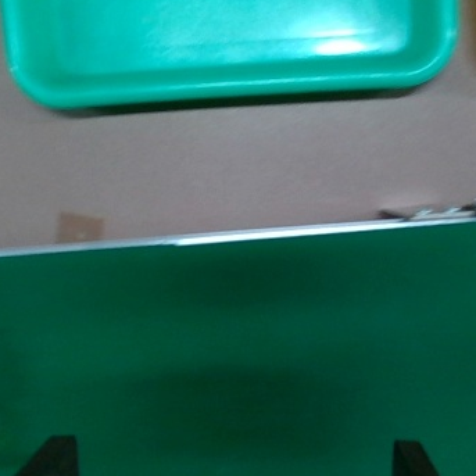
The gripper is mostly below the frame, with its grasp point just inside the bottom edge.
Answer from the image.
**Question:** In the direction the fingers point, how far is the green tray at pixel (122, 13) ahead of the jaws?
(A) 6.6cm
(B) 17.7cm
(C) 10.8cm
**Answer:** B

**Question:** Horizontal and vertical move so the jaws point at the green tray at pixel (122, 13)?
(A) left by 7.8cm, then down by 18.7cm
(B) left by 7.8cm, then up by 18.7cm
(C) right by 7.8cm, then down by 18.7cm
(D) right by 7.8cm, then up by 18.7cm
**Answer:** B

